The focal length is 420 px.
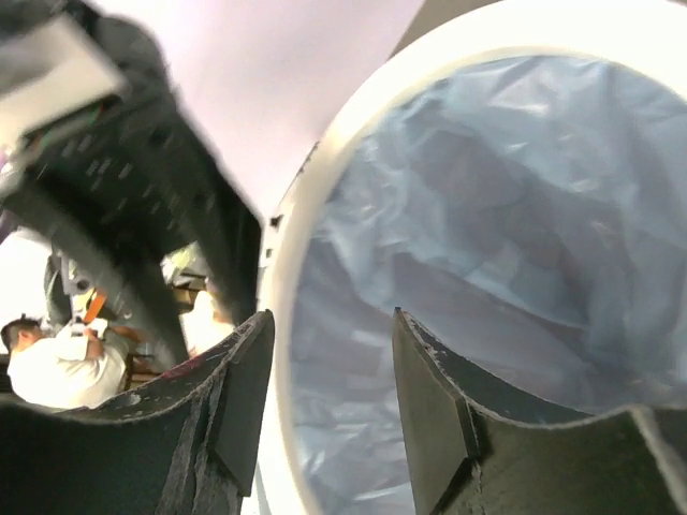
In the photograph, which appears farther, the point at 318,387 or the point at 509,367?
the point at 509,367

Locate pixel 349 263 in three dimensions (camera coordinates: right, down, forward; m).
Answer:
(0.004, 0.001, 0.262)

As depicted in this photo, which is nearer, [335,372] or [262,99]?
[335,372]

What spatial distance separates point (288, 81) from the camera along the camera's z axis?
2.520 feet

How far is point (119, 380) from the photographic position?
2.729m

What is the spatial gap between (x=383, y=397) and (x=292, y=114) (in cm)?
69.2

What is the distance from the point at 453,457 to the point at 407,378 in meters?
0.045

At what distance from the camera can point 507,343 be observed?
0.272 metres

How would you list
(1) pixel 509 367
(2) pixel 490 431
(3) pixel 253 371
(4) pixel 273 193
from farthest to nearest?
(4) pixel 273 193 > (1) pixel 509 367 > (3) pixel 253 371 > (2) pixel 490 431

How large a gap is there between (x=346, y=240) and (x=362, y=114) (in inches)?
2.96

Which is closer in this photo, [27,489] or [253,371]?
[27,489]

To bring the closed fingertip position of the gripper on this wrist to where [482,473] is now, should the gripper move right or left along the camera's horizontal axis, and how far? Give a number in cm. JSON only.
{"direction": "right", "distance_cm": 2.3}

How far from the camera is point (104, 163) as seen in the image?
7.33 inches

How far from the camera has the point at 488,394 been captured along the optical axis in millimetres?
78

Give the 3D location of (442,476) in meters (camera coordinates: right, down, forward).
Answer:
(0.019, 0.041, 0.079)

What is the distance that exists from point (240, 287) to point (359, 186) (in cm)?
9.0

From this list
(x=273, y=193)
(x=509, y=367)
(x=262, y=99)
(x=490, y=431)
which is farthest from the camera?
(x=273, y=193)

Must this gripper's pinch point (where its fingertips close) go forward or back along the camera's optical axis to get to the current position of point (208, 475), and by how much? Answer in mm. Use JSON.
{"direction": "back", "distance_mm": 76}

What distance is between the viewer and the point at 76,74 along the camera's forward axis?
0.171m

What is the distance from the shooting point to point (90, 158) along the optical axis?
18.3 centimetres

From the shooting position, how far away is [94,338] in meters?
2.604

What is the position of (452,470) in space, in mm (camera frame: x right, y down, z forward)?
(19, 36, 72)

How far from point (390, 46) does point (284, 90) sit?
0.209 m

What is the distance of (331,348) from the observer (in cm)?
25.7

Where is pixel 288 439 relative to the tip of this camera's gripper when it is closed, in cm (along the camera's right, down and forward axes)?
(-2.6, 7.5, 7.5)

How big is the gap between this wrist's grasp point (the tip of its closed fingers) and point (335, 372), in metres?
0.111

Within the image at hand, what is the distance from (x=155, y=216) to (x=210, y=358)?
14.3 cm
